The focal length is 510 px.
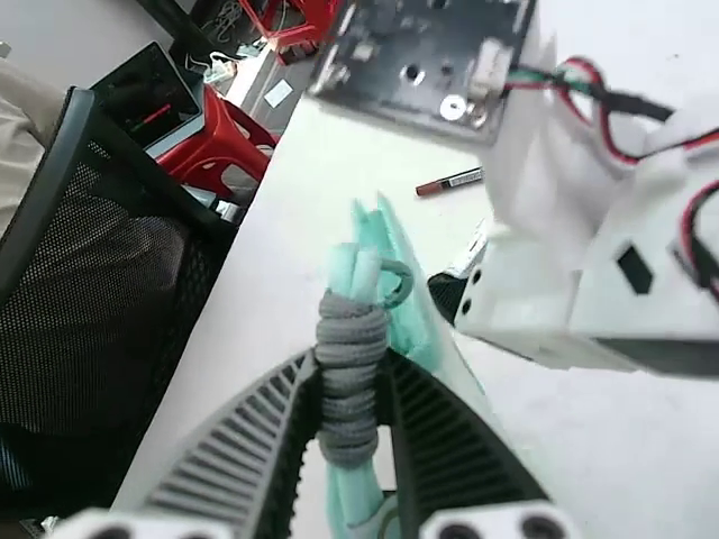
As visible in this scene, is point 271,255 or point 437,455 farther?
point 271,255

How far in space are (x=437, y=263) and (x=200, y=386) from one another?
28.9 cm

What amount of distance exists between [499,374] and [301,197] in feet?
0.963

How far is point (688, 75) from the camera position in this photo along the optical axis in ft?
1.237

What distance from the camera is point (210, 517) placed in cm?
8.0

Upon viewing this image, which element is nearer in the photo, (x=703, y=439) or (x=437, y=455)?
(x=437, y=455)

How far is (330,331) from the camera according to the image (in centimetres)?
12.3

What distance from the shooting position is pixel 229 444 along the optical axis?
0.312 ft

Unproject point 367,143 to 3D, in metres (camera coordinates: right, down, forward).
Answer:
(0.010, -0.137, 0.531)

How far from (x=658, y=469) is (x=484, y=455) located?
0.278 meters

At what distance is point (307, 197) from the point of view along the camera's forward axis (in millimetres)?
552

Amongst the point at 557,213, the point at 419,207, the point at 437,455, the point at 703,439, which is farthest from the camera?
the point at 419,207

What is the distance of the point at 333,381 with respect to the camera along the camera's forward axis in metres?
0.122

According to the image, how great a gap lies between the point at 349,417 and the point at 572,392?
272 mm

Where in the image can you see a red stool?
[242,129]

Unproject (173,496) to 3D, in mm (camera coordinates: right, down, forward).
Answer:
(-30, 37, 84)

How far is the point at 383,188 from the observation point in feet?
1.634

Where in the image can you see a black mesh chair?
(102, 280)

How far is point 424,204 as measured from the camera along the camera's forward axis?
1.527ft

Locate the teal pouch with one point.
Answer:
[376,264]
